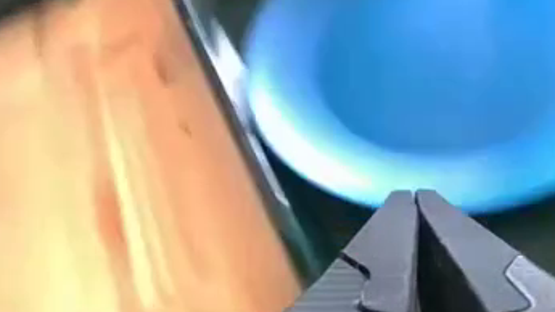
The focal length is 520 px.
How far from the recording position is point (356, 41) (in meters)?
0.327

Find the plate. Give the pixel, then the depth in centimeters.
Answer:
(470, 57), 28.8 centimeters

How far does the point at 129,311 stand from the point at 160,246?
1.38 inches

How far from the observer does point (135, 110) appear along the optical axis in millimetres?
372

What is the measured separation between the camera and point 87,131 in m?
0.376

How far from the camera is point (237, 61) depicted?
0.354m

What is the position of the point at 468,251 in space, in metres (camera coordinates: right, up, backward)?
(0.028, -0.014, -0.074)

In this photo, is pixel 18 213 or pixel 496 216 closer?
pixel 496 216

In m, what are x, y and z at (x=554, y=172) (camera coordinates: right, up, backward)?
(0.121, -0.008, -0.215)

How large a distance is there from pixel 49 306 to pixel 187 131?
12.1 centimetres

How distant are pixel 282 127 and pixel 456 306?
0.222 m

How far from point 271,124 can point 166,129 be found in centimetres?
8.8

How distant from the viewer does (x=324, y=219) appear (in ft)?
0.882

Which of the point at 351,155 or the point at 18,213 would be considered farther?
the point at 18,213

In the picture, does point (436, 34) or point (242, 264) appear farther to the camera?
point (436, 34)

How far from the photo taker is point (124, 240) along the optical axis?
0.313 m

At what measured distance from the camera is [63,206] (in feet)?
1.130

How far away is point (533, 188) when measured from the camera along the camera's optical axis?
0.214 meters
